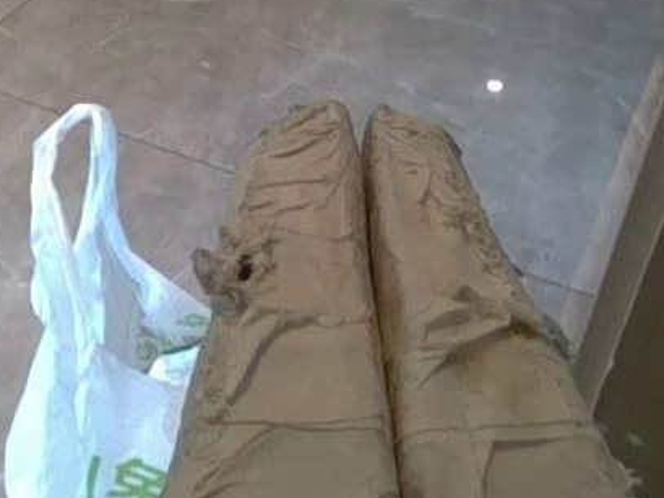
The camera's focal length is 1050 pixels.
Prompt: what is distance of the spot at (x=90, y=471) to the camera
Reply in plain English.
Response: Its depth is about 0.68 meters.

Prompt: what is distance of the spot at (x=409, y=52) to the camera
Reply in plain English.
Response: It's 1.37 meters away.

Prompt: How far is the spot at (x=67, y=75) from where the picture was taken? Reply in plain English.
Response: The spot at (x=67, y=75) sits about 1.28 meters away.

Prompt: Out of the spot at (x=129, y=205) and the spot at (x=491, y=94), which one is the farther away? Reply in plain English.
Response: The spot at (x=491, y=94) is deeper.

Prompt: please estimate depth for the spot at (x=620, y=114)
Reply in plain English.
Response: Looks like 1.31 meters.

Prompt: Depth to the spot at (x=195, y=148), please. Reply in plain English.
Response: About 1.20 meters.

